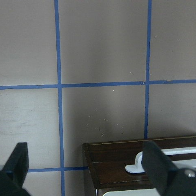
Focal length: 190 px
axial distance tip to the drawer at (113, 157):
10.6 inches.
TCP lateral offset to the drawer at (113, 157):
3.3 inches to the right.
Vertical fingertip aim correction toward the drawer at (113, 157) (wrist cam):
Down.
